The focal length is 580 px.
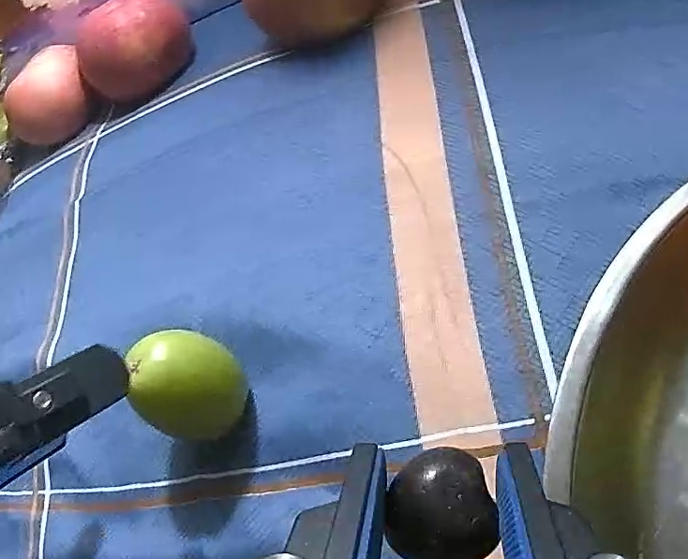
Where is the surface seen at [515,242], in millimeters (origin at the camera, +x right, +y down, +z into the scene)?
(61, -13, 200)

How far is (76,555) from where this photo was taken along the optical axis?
218 millimetres

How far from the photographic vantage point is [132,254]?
0.927ft

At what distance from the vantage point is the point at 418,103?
0.248 metres

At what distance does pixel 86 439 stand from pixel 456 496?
7.82 inches

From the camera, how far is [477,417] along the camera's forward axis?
0.585 feet

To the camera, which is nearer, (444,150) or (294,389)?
(294,389)

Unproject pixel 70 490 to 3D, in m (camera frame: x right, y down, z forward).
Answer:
(-0.131, 0.094, 0.236)

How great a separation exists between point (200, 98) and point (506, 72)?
177mm

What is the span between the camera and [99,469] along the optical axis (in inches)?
9.19

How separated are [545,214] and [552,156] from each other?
0.027 meters

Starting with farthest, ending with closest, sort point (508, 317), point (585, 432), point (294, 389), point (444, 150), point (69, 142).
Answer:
point (69, 142), point (444, 150), point (294, 389), point (508, 317), point (585, 432)

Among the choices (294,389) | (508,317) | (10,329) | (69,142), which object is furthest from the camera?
(69,142)

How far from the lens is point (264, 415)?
21.0 cm

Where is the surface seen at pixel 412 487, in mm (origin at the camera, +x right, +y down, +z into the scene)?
(14, 44, 115)

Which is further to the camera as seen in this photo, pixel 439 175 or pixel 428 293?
pixel 439 175

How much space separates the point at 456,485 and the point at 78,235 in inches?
10.93

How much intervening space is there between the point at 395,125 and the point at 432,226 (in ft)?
0.191

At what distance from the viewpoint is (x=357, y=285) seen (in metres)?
0.217

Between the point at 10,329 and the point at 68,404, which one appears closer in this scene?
the point at 68,404

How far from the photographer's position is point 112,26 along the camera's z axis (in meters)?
0.311

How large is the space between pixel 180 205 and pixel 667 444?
0.240 m

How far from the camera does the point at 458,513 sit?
110 millimetres
